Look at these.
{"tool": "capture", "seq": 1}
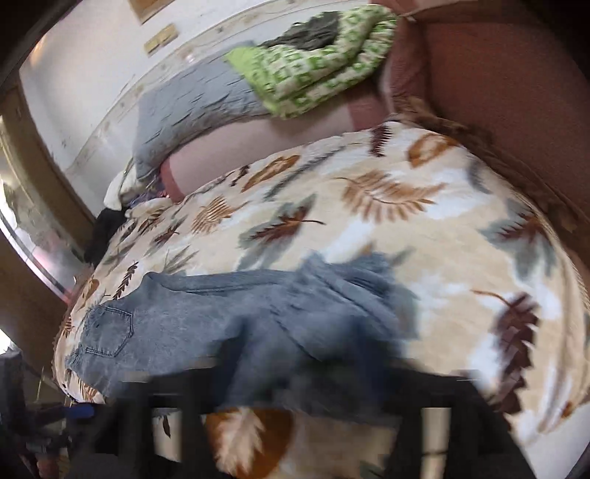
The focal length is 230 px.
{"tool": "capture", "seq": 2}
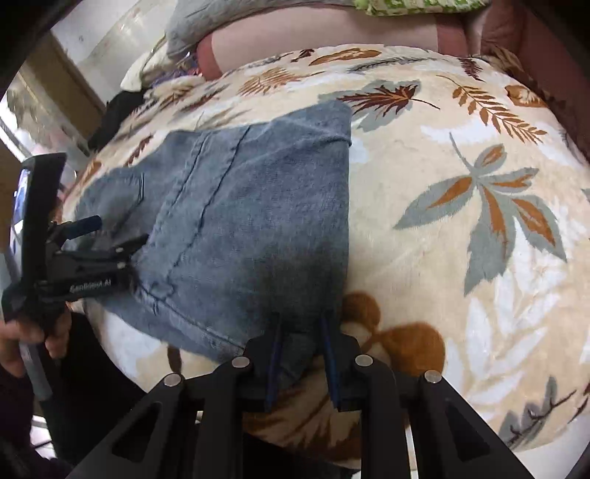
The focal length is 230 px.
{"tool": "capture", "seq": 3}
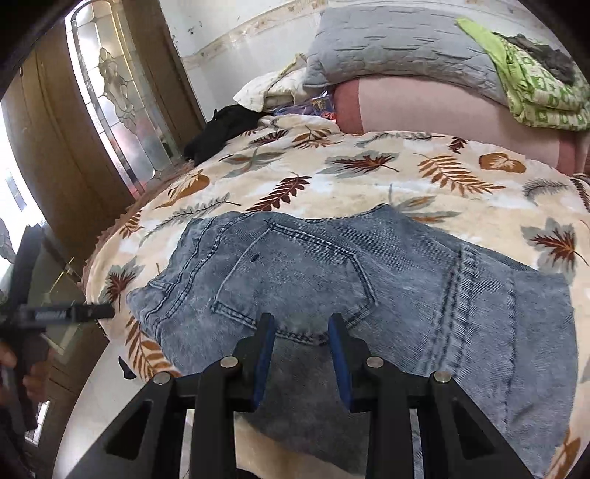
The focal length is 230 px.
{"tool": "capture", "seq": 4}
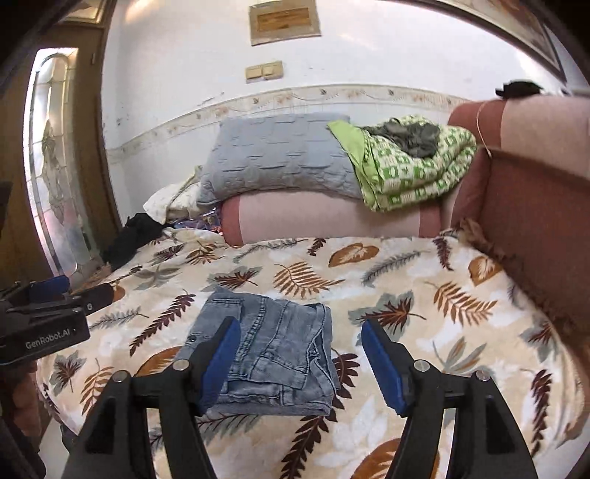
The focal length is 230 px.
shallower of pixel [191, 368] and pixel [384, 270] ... Pixel [191, 368]
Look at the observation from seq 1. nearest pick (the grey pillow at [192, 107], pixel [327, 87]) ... Pixel [327, 87]
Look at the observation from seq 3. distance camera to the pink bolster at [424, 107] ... 43.6 cm
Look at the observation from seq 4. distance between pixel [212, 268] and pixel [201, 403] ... 62.4 cm
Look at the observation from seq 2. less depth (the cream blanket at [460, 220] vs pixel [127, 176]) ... The cream blanket at [460, 220]
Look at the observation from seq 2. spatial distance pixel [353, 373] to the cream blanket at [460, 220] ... 12.4 cm
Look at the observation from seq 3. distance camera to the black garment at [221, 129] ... 68.9 cm
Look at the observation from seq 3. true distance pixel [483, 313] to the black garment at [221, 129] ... 87.2 cm
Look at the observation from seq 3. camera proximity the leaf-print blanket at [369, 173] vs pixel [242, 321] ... Pixel [242, 321]
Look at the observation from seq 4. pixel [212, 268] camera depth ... 64.6 cm
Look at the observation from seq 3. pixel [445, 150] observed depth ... 38.4 cm
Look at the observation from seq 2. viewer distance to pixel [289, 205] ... 14.8 cm
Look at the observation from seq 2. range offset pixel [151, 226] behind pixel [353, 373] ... 11.3 cm
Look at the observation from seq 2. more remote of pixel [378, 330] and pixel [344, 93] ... Pixel [344, 93]
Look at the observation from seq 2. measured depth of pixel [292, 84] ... 28.6 cm
